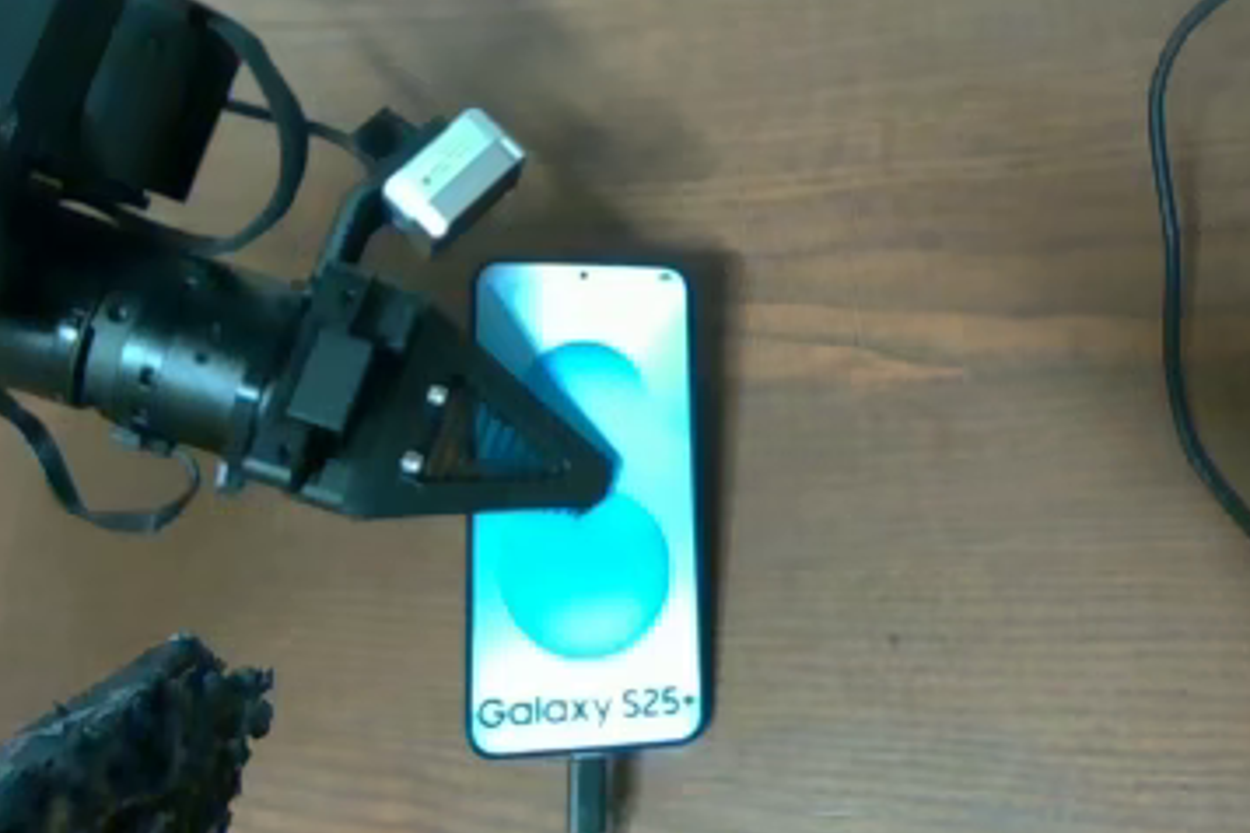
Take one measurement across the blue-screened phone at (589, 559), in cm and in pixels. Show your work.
True size ≈ 15.7 cm
Endpoints: (589, 264), (589, 750)
Apparent size = 750 − 264 = 486 px
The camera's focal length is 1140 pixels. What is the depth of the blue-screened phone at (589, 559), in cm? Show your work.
Depth = focal length × true size / apparent size = 1140 × 15.7 / 486 = 36.8 cm
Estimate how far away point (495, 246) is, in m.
0.476
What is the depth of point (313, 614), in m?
0.426
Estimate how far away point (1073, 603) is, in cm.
34.6
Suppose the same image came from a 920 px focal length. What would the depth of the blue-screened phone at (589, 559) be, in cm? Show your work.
Depth = focal length × true size / apparent size = 920 × 15.7 / 486 = 29.7 cm
